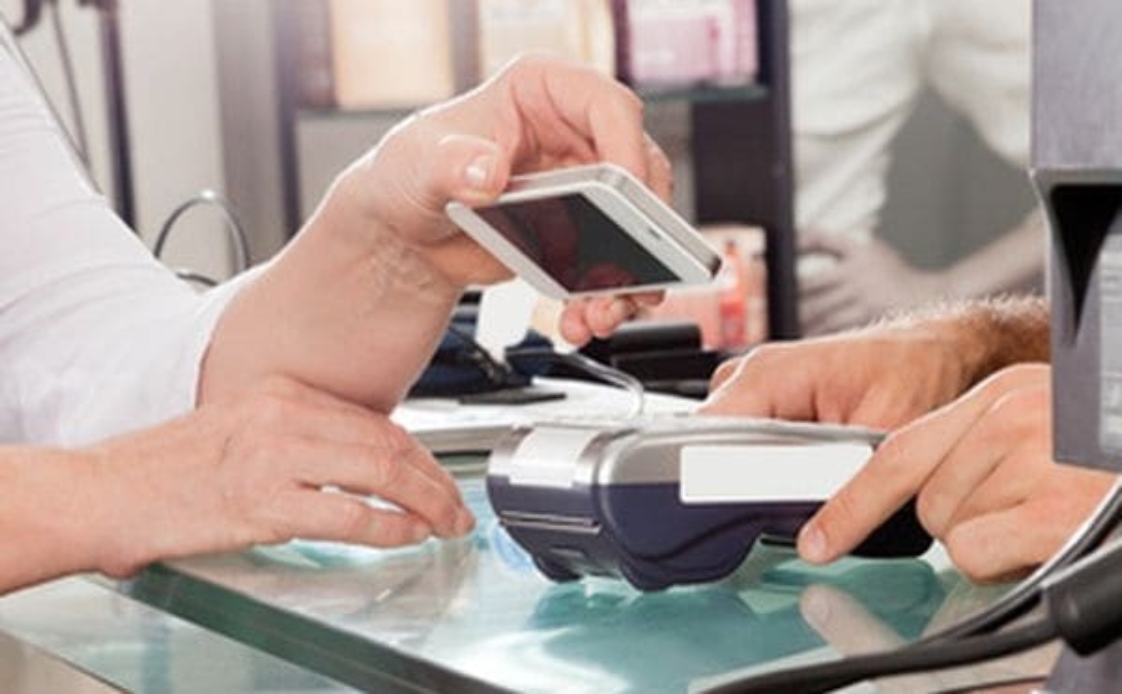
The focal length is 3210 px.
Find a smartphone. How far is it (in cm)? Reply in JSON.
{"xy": [588, 234], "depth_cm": 128.3}
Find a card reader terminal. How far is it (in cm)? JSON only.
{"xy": [674, 494], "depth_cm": 117.5}
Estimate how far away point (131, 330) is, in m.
1.677
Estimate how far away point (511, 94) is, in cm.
142.8
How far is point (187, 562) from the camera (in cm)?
130.7
